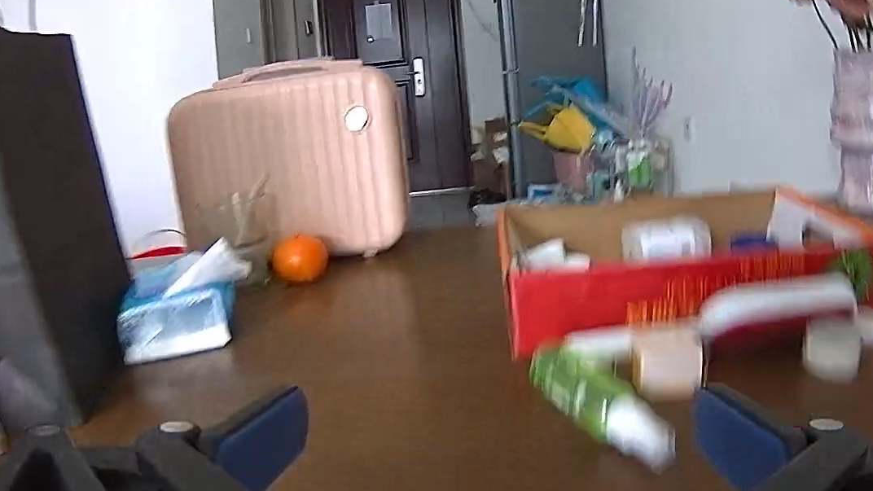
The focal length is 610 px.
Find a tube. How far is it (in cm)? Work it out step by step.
Pixel: (601, 401)
Edge pixels: (585, 432), (624, 380)
Apparent size = sqrt((624 - 585)^2 + (432 - 380)^2) = 65 px
Real size: about 3.9 cm
Depth = focal length * real size / apparent size = 610 * 3.9 / 65 = 36.6 cm
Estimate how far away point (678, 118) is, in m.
2.20
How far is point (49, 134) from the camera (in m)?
0.41
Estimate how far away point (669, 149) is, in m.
2.32
